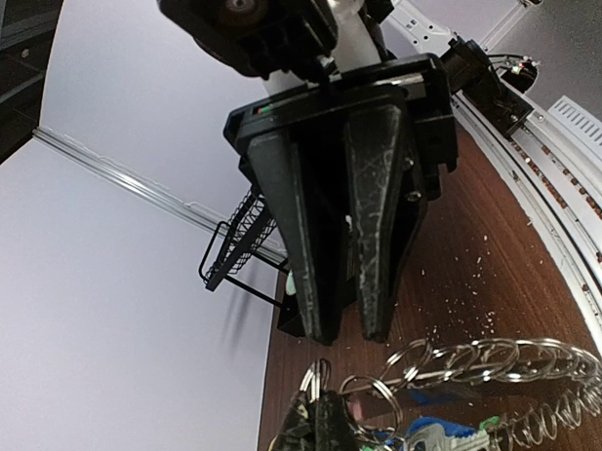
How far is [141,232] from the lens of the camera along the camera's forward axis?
860 millimetres

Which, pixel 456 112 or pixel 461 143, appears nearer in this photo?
pixel 461 143

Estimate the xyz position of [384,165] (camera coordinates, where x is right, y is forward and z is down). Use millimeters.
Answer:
(27, 103, -20)

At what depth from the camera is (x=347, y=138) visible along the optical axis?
112mm

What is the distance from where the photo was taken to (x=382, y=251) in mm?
100

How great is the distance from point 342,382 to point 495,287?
0.303m

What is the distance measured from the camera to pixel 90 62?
0.675 m

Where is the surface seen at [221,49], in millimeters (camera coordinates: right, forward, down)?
(-23, 85, -52)

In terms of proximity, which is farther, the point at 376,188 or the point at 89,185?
the point at 89,185

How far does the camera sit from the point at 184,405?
24.68 inches

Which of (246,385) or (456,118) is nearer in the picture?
(456,118)

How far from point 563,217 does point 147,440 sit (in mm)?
809

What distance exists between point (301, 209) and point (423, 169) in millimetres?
66

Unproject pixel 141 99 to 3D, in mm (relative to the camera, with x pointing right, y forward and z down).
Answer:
(-419, 755, -332)

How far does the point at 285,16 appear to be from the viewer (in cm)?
7.7

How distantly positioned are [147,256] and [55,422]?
1.610 feet

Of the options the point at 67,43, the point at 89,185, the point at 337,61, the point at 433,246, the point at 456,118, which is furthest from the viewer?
the point at 89,185

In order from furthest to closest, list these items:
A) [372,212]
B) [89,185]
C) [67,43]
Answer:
[89,185], [67,43], [372,212]

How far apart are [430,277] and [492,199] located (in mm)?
148

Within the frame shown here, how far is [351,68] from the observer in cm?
12.5

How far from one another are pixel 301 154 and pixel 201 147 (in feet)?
2.625

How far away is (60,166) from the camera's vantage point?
2.662 feet

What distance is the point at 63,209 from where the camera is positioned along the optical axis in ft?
2.434
